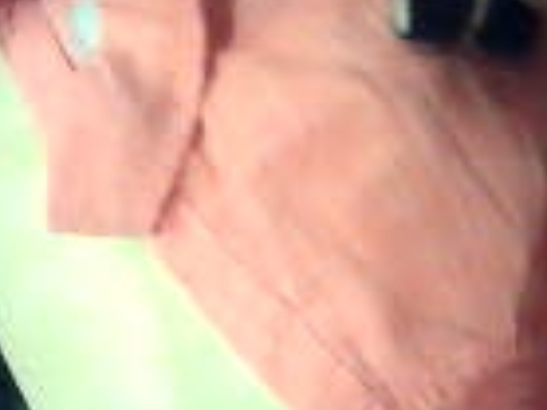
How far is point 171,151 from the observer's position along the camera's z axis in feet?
0.28

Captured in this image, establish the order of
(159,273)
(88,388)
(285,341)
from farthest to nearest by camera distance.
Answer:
(88,388)
(159,273)
(285,341)

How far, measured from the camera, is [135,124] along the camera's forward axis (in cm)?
8.4

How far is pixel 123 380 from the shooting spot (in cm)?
12.1

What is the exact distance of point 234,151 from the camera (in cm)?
8.8

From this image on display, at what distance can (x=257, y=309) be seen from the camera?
89 millimetres

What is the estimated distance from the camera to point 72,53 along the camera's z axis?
12.1cm

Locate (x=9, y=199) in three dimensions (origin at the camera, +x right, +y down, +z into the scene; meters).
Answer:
(-0.172, -0.019, 0.153)

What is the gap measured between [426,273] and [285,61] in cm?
6.8

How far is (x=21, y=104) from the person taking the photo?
0.14m

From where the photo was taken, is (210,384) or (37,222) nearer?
(210,384)

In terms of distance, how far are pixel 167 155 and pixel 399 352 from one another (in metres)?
0.09

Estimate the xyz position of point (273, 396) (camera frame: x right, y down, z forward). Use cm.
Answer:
(0.3, 6.7, 9.2)

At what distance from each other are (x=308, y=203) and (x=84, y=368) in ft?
0.54

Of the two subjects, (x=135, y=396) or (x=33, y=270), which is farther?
(x=33, y=270)

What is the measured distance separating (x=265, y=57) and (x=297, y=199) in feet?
0.14

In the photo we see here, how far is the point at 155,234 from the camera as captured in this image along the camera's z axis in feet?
0.32

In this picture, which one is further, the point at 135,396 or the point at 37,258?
the point at 37,258

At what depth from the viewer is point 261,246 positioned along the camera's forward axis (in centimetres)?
8.7

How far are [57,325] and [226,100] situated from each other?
6.64 inches

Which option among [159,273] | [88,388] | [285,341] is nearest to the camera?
[285,341]

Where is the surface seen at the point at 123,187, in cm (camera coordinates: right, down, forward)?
(-4.6, -0.8, 8.9)

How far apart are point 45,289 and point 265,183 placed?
15.9 cm
